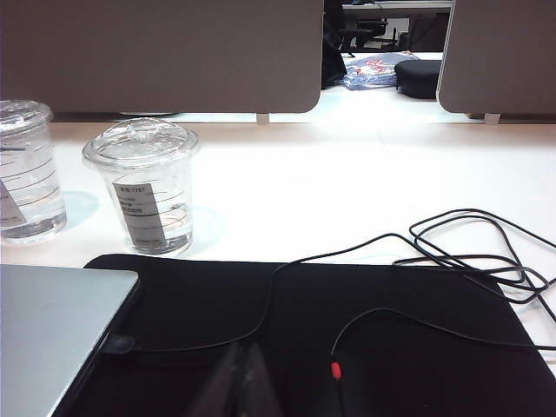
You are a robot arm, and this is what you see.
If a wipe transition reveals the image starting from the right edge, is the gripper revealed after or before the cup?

Before.

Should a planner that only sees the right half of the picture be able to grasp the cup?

No.

